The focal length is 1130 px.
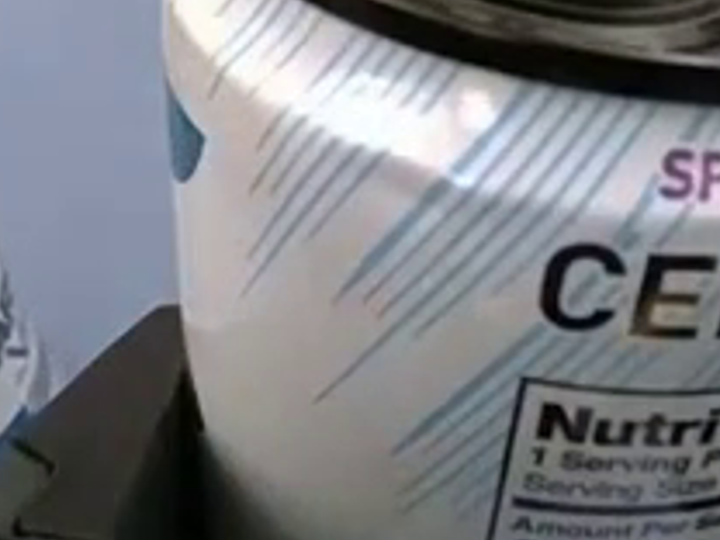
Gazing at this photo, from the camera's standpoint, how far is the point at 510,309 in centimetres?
6.3

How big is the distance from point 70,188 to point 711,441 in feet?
1.026

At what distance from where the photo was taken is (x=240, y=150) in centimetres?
6.7

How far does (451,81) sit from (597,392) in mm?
21

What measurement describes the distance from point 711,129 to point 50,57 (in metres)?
0.358

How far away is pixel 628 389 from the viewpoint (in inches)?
2.59

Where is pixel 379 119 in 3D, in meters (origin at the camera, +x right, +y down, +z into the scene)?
(0.001, -0.008, 0.061)

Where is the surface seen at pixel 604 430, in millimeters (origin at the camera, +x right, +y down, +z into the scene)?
(15, 10, 68)

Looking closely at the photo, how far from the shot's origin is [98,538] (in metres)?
0.067

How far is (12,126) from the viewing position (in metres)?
0.371

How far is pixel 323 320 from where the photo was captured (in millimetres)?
69

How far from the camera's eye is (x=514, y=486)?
0.072 meters

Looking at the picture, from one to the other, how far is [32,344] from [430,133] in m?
0.229

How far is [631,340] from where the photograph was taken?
6.4 centimetres

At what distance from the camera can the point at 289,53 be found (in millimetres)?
63

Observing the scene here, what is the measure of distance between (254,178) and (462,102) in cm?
1.4

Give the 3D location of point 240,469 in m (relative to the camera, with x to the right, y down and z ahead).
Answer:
(-0.009, 0.014, 0.083)

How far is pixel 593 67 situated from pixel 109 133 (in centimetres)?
32.8
